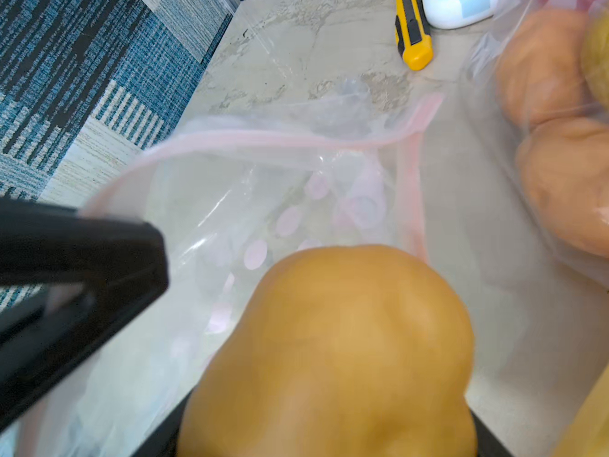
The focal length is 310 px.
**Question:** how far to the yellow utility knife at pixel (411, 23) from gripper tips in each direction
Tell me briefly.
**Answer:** 10cm to the right, 13cm up and 34cm forward, relative to the hand.

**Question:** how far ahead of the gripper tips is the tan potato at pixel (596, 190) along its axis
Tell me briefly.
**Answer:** Close to 9cm.

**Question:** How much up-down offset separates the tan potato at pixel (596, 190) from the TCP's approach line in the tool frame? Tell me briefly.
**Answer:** 3cm up relative to the gripper axis.

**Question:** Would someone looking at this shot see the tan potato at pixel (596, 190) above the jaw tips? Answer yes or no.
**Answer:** Yes.

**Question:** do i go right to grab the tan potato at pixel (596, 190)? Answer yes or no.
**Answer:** yes

